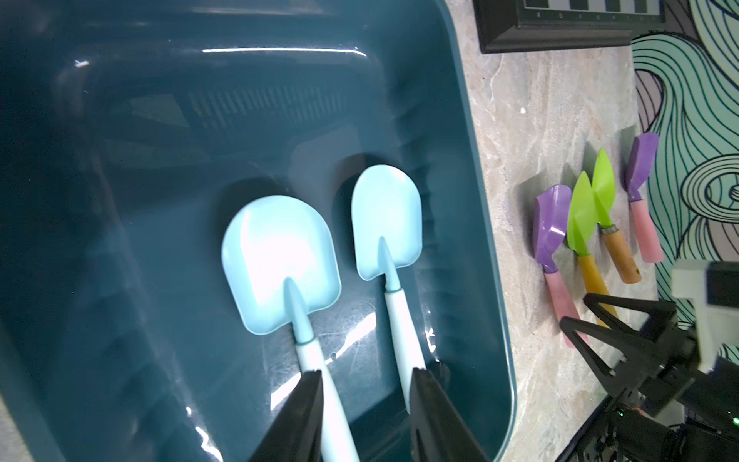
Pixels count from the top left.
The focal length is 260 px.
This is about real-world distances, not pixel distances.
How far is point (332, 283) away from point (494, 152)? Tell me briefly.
Somewhere around 22.5 centimetres.

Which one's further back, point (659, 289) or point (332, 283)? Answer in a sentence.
It would be point (659, 289).

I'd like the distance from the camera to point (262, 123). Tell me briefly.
18.1 centimetres or so.

